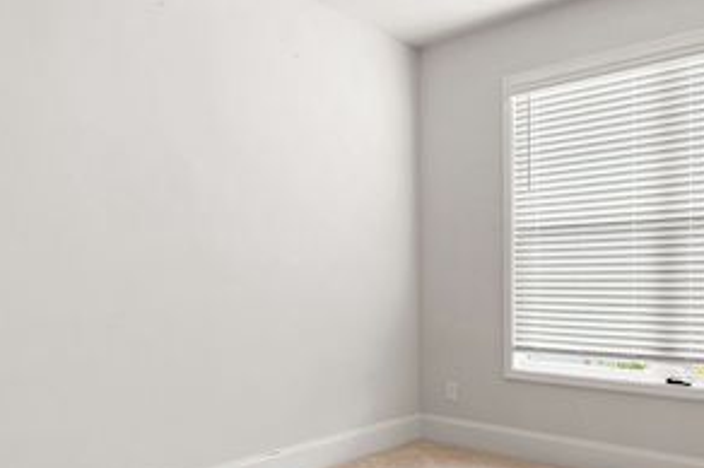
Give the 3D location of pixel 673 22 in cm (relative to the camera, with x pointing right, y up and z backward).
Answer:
(160, 103, -334)

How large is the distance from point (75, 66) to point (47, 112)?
228 mm

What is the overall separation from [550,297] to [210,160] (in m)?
2.02

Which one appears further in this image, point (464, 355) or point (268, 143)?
point (464, 355)

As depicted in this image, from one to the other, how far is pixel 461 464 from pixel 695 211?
181 cm

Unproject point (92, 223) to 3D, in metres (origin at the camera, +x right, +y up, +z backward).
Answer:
(-1.03, 0.03, -2.72)

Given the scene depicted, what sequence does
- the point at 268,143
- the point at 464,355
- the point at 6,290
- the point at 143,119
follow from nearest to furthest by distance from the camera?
the point at 6,290
the point at 143,119
the point at 268,143
the point at 464,355

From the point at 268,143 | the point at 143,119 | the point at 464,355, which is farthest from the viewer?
the point at 464,355

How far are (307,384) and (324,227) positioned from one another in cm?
86

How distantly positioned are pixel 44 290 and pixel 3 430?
1.71 feet

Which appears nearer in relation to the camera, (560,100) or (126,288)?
(126,288)

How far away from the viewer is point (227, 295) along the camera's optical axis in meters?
3.20

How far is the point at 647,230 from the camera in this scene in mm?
3434

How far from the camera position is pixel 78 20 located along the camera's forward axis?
8.95ft

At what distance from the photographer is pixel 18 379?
8.06 ft

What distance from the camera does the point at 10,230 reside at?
2.48m

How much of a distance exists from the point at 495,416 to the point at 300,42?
2.40m

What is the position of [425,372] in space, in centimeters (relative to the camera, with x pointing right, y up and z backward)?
(49, -91, -428)

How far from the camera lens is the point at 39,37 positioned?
8.57 ft

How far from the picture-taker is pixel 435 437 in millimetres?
4178

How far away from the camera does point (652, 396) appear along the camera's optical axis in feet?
10.8

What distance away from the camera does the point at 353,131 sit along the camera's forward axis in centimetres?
395

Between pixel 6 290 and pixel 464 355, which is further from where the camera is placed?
pixel 464 355
